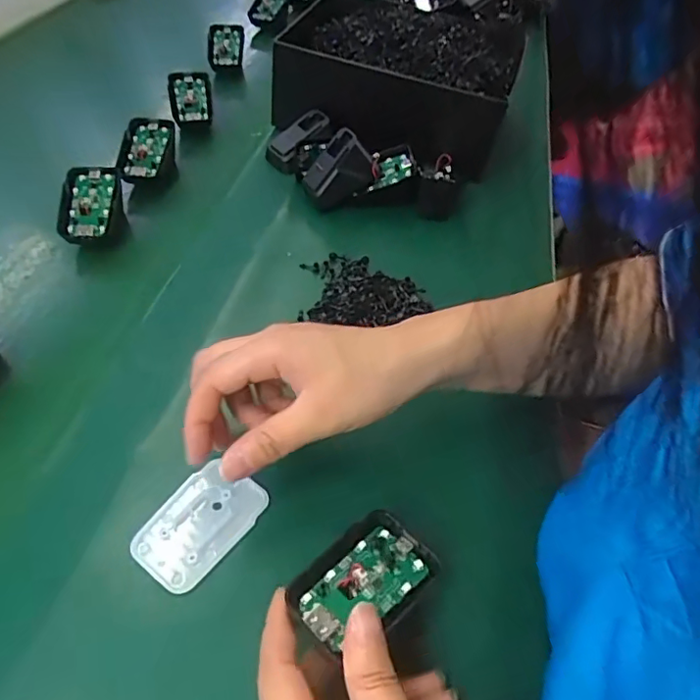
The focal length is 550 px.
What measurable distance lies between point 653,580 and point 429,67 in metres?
0.501

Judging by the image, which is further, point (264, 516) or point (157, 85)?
point (157, 85)

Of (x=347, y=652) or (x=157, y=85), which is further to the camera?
(x=157, y=85)

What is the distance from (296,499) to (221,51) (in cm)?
58.1

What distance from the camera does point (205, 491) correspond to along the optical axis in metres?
0.307

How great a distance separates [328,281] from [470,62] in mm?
291

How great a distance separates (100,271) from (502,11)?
2.300ft

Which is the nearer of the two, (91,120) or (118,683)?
(118,683)

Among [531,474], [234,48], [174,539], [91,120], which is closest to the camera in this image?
[174,539]

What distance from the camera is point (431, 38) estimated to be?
1.871 ft

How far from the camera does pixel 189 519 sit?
0.297 metres

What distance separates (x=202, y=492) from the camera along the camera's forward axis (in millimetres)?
306

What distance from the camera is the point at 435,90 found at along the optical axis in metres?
0.510

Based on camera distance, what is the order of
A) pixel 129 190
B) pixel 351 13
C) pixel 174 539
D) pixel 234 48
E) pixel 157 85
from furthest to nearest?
pixel 157 85, pixel 234 48, pixel 351 13, pixel 129 190, pixel 174 539

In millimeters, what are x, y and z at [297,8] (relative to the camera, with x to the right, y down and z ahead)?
(-80, -520, 819)

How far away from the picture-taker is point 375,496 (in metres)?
0.324

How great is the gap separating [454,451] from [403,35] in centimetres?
45.4

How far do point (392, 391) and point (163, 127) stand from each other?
0.381 m

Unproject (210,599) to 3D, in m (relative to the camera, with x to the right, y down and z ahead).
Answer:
(-0.070, 0.125, 0.275)

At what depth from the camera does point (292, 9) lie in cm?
80.7

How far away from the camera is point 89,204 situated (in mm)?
433

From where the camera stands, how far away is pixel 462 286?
0.557m

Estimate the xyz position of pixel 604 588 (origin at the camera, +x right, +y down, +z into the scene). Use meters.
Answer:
(0.092, 0.087, 0.204)
